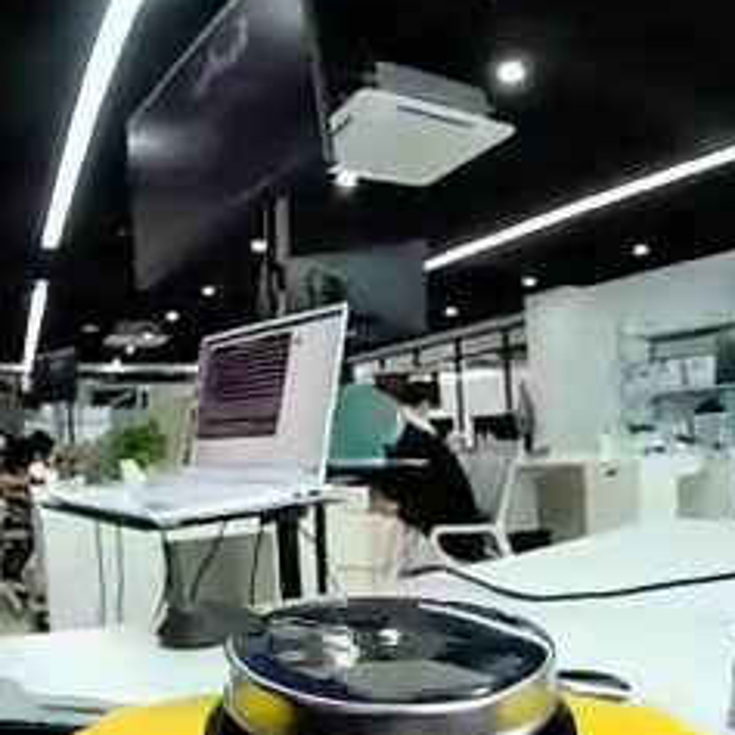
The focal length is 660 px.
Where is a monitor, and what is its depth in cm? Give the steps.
Location: (379, 283)
Opposite edges: (353, 252), (365, 348)
Span in the image = √((365 − 353)² + (348 − 252)²) = 97 px
Physical span ≈ 32.9 cm
Distance from the camera = focal length × physical span / span in the image = 660 × 32.9 / 97 = 223.9 cm
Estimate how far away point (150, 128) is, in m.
1.04
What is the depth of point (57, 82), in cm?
285.9
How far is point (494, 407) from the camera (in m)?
5.86
